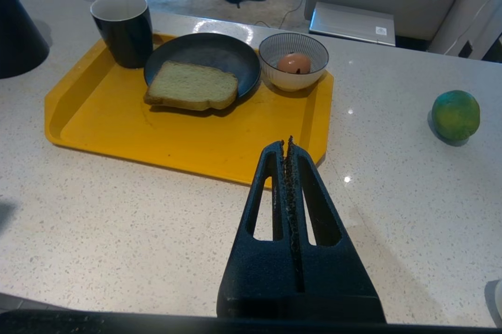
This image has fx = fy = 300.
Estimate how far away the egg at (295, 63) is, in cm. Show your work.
Physical size ~ 5.5 cm
Edge pixels: (278, 62), (310, 64)
Size in pixels = sqrt((310 - 278)**2 + (64 - 62)**2) = 32 px
Distance from the camera = focal length * physical size / size in pixels = 300 * 5.5 / 32 = 51.6 cm
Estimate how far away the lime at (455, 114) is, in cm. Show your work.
Physical size ~ 7.6 cm
Edge pixels: (455, 90), (455, 140)
Size in pixels = 140 - 90 = 50 px
Distance from the camera = focal length * physical size / size in pixels = 300 * 7.6 / 50 = 45.6 cm
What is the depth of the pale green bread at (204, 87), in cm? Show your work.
Physical size ~ 13.5 cm
Edge pixels: (152, 81), (236, 92)
Size in pixels = sqrt((236 - 152)**2 + (92 - 81)**2) = 85 px
Distance from the camera = focal length * physical size / size in pixels = 300 * 13.5 / 85 = 47.6 cm
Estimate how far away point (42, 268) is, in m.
0.334
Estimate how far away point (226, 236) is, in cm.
36.6
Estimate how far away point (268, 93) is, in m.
0.510
